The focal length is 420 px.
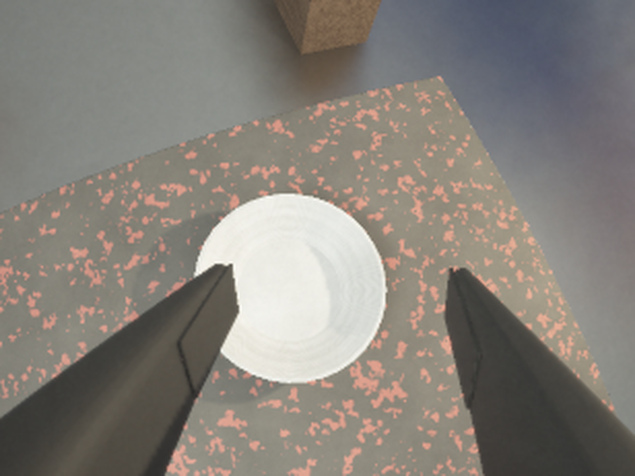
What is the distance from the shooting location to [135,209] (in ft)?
1.153

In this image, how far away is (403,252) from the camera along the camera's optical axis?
1.222 ft

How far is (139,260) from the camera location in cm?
33.8

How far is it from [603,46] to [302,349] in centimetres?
234.2

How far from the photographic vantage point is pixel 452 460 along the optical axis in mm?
317

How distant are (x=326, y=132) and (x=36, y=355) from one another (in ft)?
1.107

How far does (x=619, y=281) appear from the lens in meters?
1.270

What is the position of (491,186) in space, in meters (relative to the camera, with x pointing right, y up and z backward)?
(0.179, 0.053, -0.409)

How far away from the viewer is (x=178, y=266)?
342 mm

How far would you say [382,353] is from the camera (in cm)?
34.2

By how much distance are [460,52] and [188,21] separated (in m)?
1.057

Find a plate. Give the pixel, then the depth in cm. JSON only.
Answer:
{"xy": [297, 287], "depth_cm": 34.6}

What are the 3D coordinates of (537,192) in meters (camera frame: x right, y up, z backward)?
(0.764, 0.155, -1.333)

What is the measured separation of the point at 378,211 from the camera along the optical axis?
382mm
